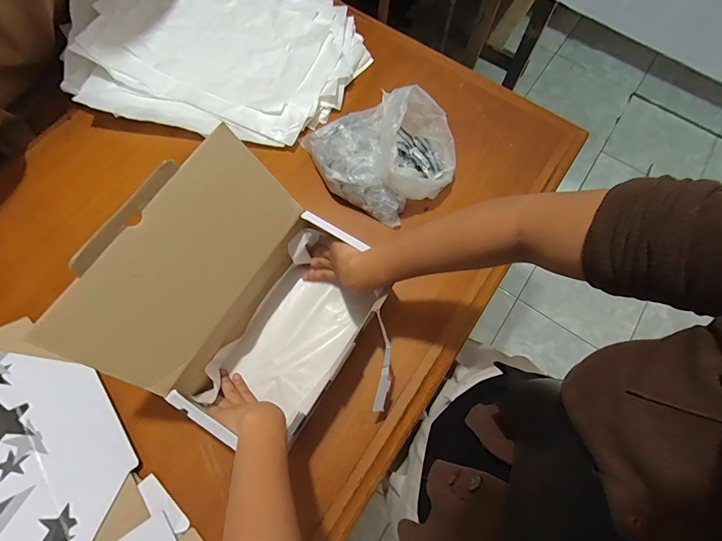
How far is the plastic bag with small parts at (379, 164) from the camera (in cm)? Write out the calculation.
Opposite edges: (325, 184), (445, 113)
True size ≈ 21.7 cm
Size in pixels = √((445 - 325)² + (184 - 113)²) = 139 px
Focal length ≈ 370 px
Distance = focal length · true size / size in pixels = 370 · 21.7 / 139 = 57.8 cm
